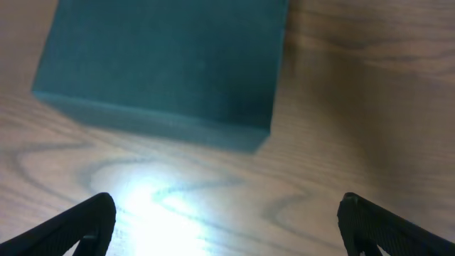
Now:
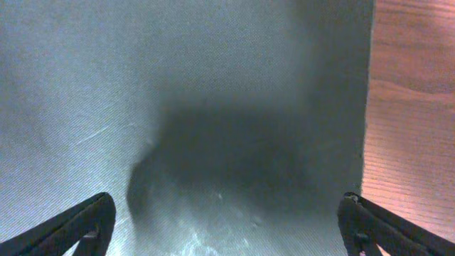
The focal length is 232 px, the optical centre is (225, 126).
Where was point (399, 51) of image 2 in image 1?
[329, 20]
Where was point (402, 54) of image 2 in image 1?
[331, 22]
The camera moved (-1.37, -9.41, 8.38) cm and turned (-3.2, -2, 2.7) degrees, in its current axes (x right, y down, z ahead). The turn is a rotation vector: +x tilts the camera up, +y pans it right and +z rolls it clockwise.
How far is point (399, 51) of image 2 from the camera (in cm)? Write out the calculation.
Match in image 1: (329, 20)
Lens distortion: small
Without the rotation = (329, 20) rotated by (3.2, 2, -2.7) degrees = (336, -3)
Parallax in x = 336 - 399 = -63 px
Pixels from centre = 336 - 225 = 111 px
Depth = (focal length · move right - pixels from centre · move ahead) / parallax = (232 · (-1.37) - 111 · 8.38) / (-63) = (-317.84 - 930.18) / (-63) = -1248.02 / (-63) = 19.8 cm
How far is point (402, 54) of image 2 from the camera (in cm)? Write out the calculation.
Match in image 1: (331, 22)
Lens distortion: small
Without the rotation = (331, 22) rotated by (3.2, 2, -2.7) degrees = (339, -1)
Parallax in x = 339 - 402 = -63 px
Pixels from centre = 339 - 225 = 114 px
Depth = (focal length · move right - pixels from centre · move ahead) / parallax = (232 · (-1.37) - 114 · 8.38) / (-63) = (-317.84 - 955.32) / (-63) = -1273.16 / (-63) = 20.2 cm
